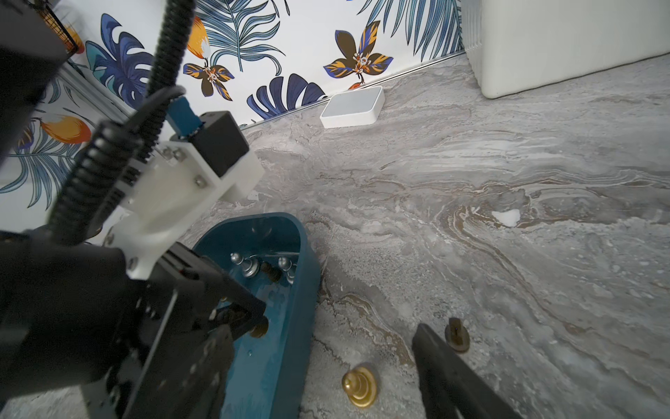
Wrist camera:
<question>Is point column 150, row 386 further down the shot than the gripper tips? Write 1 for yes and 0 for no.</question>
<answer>1</answer>
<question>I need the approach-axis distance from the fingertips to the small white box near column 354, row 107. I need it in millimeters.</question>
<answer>375 millimeters</answer>
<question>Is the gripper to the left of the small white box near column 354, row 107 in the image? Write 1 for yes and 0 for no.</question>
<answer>1</answer>
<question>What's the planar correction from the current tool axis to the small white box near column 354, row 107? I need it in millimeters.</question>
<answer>49 millimeters to the right, 48 millimeters up</answer>
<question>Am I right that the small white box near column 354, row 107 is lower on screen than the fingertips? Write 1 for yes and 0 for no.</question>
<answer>0</answer>
